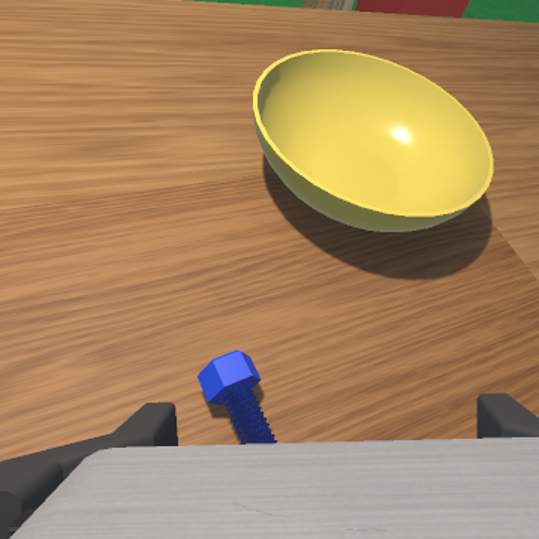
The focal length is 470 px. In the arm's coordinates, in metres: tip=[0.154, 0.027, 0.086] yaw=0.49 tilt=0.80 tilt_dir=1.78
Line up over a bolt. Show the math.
Bolt: at (235, 394)
Where the gripper would land if it went straight down: (260, 505)
Error right in the picture ≈ -0.018 m
Error up in the picture ≈ 0.046 m
Picture right, in the arm's axes = (cos(yaw), sin(yaw)) = (cos(0.49), sin(0.49)) = (0.882, 0.471)
Picture up, in the arm's axes = (-sin(yaw), cos(yaw)) = (-0.471, 0.882)
Move = error right × picture right + error up × picture up = -0.018 × (0.882, 0.471) + 0.046 × (-0.471, 0.882) = (-0.038, 0.032) m
Goal = tip + move = (0.154, 0.027) + (-0.038, 0.032) = (0.116, 0.059) m
Length of the move = √((-0.038)² + 0.032²) = 0.050 m
Lined up already (within 0.02 m)? 0.050 ≥ 0.02, so no
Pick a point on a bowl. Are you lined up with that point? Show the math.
Bowl: at (370, 141)
Where the gripper would land if it went straight down: (260, 505)
Error right in the picture ≈ 0.076 m
Error up in the picture ≈ 0.277 m
Picture right, in the arm's axes = (cos(yaw), sin(yaw)) = (cos(0.49), sin(0.49)) = (0.882, 0.471)
Picture up, in the arm's axes = (-sin(yaw), cos(yaw)) = (-0.471, 0.882)
Move = error right × picture right + error up × picture up = 0.076 × (0.882, 0.471) + 0.277 × (-0.471, 0.882) = (-0.063, 0.280) m
Goal = tip + move = (0.154, 0.027) + (-0.063, 0.280) = (0.091, 0.307) m
Length of the move = √((-0.063)² + 0.280²) = 0.287 m
Lined up (within 0.02 m)? 0.287 ≥ 0.02, so no
